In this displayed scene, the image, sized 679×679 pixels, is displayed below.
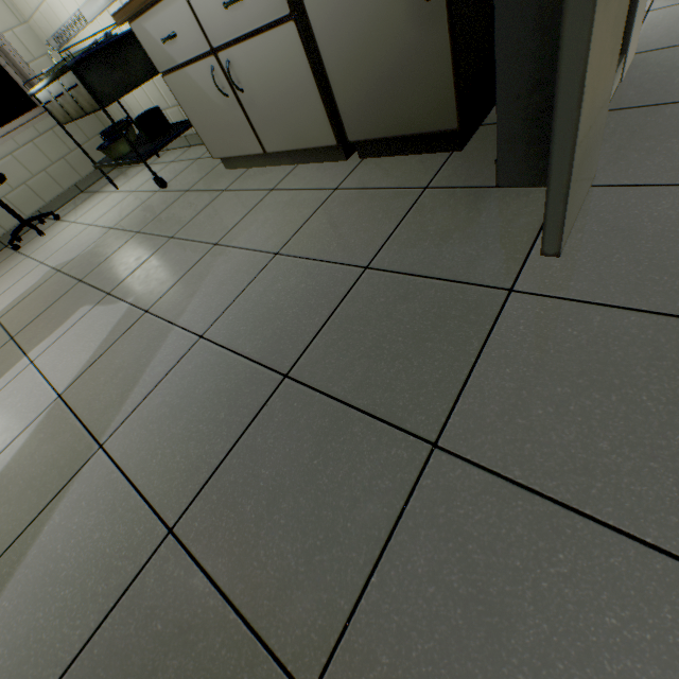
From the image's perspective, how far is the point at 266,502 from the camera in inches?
32.7

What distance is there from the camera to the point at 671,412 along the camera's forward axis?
65cm

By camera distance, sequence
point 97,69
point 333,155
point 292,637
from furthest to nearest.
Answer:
point 97,69, point 333,155, point 292,637

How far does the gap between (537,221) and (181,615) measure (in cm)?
143

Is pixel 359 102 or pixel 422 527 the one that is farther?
pixel 359 102

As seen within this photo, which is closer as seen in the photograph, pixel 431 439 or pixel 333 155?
pixel 431 439

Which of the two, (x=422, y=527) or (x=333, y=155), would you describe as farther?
(x=333, y=155)

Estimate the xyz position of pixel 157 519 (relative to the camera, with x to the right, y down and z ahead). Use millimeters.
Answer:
(-488, 483, 911)

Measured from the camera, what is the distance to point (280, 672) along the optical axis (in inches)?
24.4

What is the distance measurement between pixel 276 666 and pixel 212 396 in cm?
72

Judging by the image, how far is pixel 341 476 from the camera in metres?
0.80

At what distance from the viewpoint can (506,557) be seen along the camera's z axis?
0.61 m

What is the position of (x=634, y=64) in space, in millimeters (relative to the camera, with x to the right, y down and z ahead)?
(1266, -1180, 1455)

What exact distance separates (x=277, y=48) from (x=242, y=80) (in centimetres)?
34

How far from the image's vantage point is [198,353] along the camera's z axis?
4.25ft

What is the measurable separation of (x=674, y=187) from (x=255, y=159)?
86.1 inches

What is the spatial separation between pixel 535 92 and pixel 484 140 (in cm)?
55

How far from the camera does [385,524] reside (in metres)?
0.71

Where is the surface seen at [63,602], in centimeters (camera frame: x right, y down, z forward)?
(-70, 67, 86)

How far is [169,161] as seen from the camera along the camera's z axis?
344 centimetres

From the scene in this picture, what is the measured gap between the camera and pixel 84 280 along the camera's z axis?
222 cm

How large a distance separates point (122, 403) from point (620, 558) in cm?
147

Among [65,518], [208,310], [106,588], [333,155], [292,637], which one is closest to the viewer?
[292,637]
